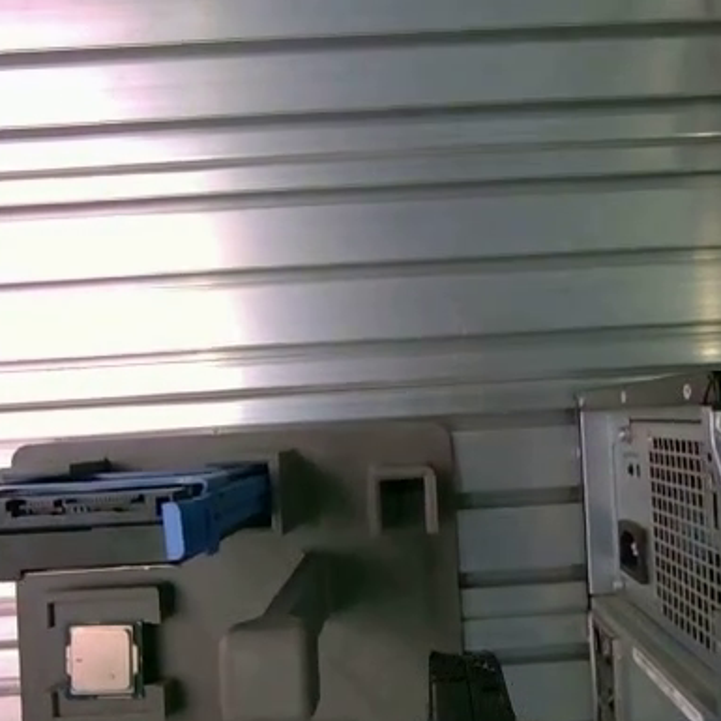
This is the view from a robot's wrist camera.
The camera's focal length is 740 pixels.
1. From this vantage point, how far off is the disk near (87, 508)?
21.8 cm or so.
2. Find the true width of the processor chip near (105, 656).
Around 3.4 cm across.
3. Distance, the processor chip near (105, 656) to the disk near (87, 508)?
approx 16.5 cm
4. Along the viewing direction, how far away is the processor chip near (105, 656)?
34.7 cm or so.
